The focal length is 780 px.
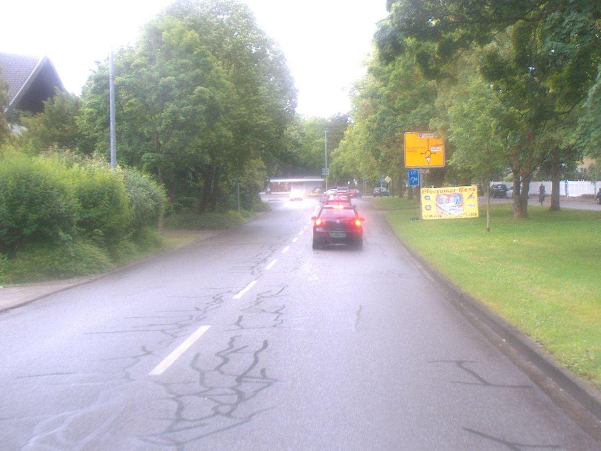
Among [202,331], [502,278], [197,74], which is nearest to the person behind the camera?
[202,331]

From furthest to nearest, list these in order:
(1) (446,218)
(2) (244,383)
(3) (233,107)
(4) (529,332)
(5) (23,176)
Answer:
(1) (446,218), (3) (233,107), (5) (23,176), (4) (529,332), (2) (244,383)

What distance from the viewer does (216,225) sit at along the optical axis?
4409cm

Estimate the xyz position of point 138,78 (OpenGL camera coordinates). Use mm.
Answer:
(-7069, 6138, -34606)

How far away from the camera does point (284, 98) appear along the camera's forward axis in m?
40.8

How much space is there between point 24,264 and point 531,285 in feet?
37.4

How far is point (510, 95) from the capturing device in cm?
2273

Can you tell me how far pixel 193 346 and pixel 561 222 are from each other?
1124 inches

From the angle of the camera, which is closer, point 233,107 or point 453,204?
point 233,107

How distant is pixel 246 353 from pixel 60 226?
11.8 m

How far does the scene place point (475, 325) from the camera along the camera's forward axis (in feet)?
33.5

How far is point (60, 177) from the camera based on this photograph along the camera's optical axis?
19281mm

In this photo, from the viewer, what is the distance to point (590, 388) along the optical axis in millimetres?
6386

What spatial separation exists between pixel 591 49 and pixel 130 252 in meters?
14.6

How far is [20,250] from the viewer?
1847cm

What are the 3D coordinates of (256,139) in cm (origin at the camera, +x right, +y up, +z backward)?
(-248, 466, -4432)

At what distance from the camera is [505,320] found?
32.3 feet

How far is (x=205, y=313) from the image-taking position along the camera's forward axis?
1113cm

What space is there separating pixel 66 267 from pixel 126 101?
50.2 feet

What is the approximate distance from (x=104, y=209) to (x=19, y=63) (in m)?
43.0

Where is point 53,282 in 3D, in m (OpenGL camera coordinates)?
(-5.43, -1.19, -17.66)

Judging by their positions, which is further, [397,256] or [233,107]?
[233,107]

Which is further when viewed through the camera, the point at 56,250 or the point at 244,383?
the point at 56,250
